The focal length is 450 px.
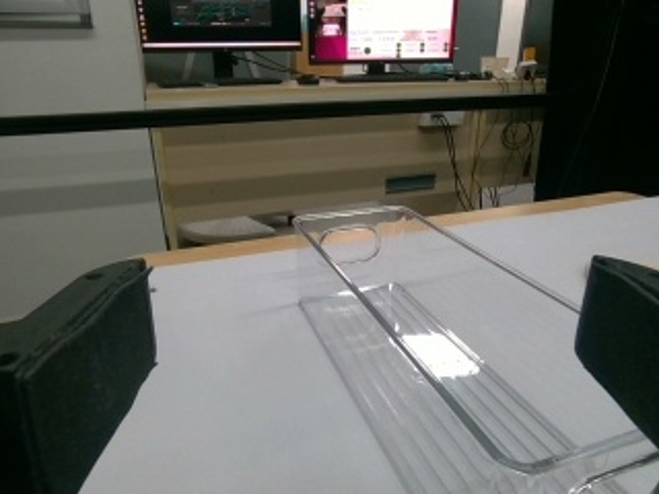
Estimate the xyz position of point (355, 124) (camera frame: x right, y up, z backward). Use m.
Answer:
(0.087, 0.425, -1.551)

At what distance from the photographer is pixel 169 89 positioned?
4.555 feet

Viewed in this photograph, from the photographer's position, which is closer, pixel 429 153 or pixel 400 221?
pixel 400 221

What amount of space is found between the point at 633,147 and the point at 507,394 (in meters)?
1.497

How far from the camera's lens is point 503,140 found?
1.791 metres

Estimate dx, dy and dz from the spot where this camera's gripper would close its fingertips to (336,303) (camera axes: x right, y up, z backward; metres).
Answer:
(-0.001, -0.036, -0.232)

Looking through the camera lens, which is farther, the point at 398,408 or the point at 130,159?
the point at 130,159

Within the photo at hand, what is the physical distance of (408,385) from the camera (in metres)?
0.274

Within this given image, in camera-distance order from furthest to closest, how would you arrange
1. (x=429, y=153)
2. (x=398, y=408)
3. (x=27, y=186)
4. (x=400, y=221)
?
(x=429, y=153) > (x=27, y=186) > (x=400, y=221) > (x=398, y=408)

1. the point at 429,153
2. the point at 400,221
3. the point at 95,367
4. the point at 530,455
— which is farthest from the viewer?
the point at 429,153

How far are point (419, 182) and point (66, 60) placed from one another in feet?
3.990

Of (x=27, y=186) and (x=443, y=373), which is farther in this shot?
(x=27, y=186)

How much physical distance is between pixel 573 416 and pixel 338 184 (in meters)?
1.414

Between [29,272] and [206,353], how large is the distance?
130.3 centimetres

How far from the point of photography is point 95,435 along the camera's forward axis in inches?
2.65

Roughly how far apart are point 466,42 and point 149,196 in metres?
2.806

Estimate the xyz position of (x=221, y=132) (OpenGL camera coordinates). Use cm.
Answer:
(-34.5, 36.4, -141.1)

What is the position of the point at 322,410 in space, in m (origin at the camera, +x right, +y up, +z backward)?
(-0.004, -0.095, -0.258)

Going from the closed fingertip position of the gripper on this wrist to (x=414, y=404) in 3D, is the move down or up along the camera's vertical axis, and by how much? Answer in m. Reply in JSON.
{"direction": "down", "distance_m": 0.084}

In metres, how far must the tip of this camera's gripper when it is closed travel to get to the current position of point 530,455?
0.176

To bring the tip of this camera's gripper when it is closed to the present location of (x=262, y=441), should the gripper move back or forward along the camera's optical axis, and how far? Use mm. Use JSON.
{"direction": "forward", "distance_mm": 123}

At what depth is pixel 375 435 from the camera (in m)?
0.239

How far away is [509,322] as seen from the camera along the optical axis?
11.90 inches

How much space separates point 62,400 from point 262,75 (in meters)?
2.173

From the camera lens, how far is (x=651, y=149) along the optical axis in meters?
1.377

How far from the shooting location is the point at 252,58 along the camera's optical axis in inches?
78.60

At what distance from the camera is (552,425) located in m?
0.248
